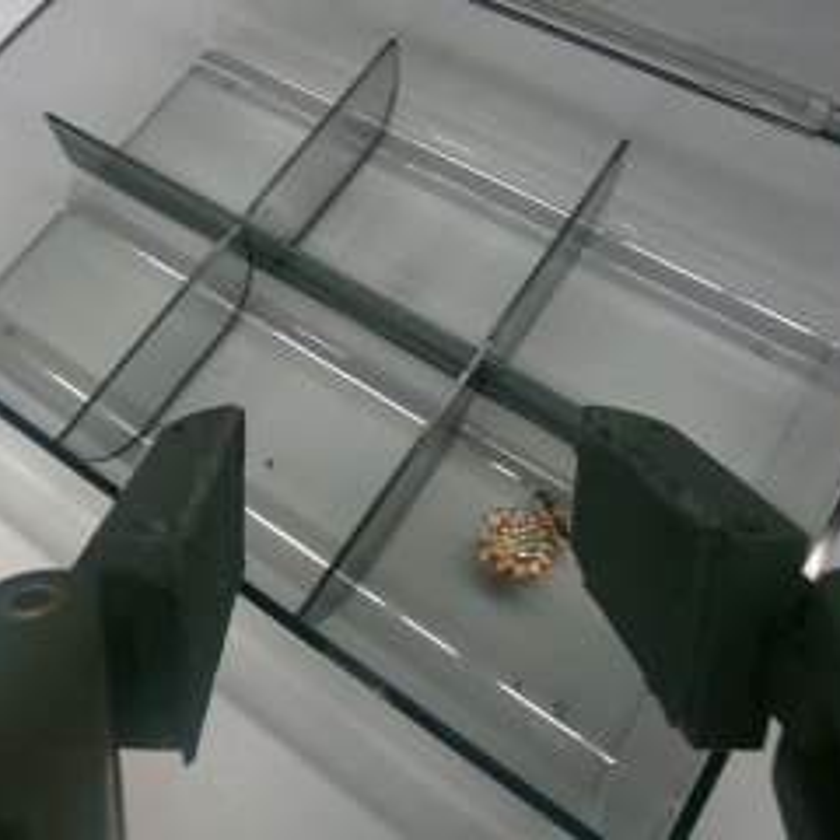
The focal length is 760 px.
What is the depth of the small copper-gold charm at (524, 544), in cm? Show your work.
Physical size ≈ 1.3 cm
Opposite edges: (510, 510), (537, 575)
Apparent size = sqrt((537 - 510)^2 + (575 - 510)^2) = 70 px
Distance from the camera = focal length * physical size / apparent size = 760 * 1.3 / 70 = 14.1 cm
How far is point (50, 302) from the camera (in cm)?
18.8
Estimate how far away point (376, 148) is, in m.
0.193
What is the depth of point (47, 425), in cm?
17.7
